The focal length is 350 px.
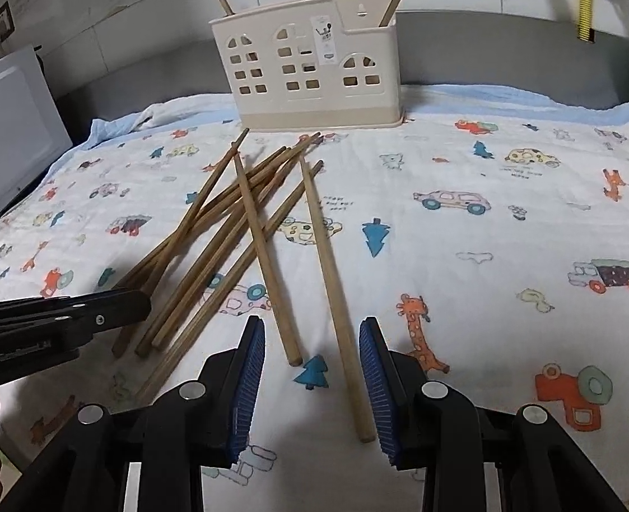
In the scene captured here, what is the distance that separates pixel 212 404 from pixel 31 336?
9.1cm

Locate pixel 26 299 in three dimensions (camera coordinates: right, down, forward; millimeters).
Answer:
(-182, 30, 160)

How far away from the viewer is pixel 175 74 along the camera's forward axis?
0.45 meters

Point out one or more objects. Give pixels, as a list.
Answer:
- white microwave (13, 123)

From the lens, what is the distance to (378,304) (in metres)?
0.18

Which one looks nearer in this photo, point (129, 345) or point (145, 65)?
point (129, 345)

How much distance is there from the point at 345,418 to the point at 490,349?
0.249 feet

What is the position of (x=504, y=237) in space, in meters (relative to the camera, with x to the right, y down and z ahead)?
(0.121, -0.011, 0.196)

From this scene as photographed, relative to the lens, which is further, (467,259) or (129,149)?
(129,149)

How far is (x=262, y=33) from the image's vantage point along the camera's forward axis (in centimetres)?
29.0

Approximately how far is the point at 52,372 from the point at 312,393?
0.18m

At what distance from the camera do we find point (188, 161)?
356mm

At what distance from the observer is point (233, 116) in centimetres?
43.6

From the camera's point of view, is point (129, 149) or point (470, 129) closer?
point (470, 129)

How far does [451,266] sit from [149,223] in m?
0.24

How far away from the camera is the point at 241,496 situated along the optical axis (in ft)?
0.38

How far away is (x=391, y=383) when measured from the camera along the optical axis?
84 mm

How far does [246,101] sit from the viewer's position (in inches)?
14.21
